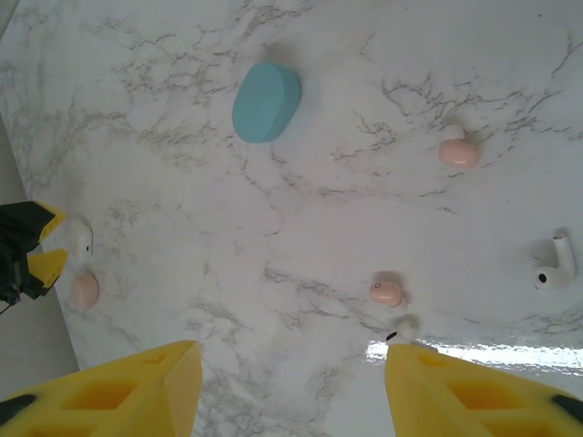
Sweeping the white stemmed earbud at column 553, row 272 away from the pinkish-orange earbud at column 458, row 150 means moving it which way in the image, left or right? right
If the next step is backing off from the pinkish-orange earbud at column 458, row 150, which way, right or left in the camera image, should the gripper head? left
If you cropped rows off the top of the photo one at a time, which of the pinkish-orange earbud at column 458, row 150 or the white stemmed earbud at column 553, row 272 would disappear first? the pinkish-orange earbud
